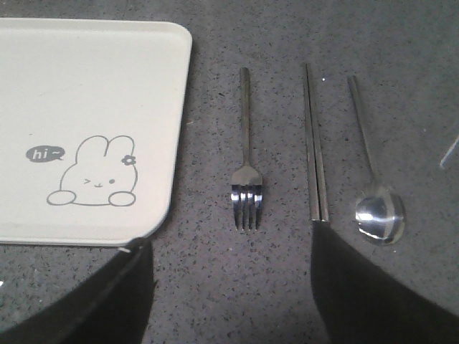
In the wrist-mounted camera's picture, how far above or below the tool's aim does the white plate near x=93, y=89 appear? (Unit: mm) up by 17
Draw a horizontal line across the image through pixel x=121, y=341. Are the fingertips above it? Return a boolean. True
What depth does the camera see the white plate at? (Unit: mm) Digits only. 349
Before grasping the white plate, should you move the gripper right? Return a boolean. False
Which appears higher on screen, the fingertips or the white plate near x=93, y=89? The white plate near x=93, y=89
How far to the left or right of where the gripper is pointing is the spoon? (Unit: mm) right by 113
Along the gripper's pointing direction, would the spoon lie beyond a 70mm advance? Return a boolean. True
